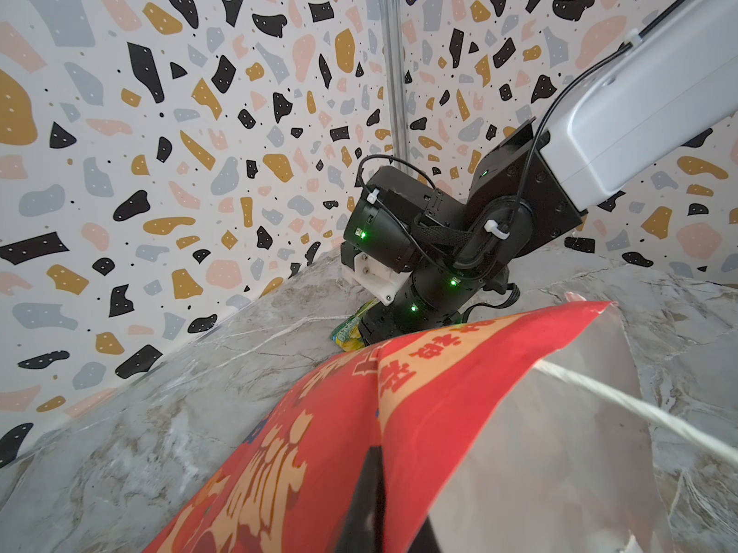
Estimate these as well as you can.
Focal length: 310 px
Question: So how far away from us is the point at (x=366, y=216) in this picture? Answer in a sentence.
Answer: The distance between the camera and the point at (x=366, y=216) comes out to 24.3 cm.

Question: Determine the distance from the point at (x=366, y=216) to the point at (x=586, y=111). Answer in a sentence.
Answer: The distance of the point at (x=366, y=216) from the point at (x=586, y=111) is about 15.1 cm.

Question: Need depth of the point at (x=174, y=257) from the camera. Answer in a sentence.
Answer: The point at (x=174, y=257) is at a depth of 50.6 cm.

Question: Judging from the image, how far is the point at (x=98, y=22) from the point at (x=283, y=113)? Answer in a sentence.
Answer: The point at (x=98, y=22) and the point at (x=283, y=113) sit about 23.9 cm from each other.

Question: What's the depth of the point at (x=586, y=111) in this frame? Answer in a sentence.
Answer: The point at (x=586, y=111) has a depth from the camera of 16.4 cm.

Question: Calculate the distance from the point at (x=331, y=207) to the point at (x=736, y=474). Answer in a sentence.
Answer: Going straight from the point at (x=331, y=207) to the point at (x=736, y=474) covers 69.1 cm.

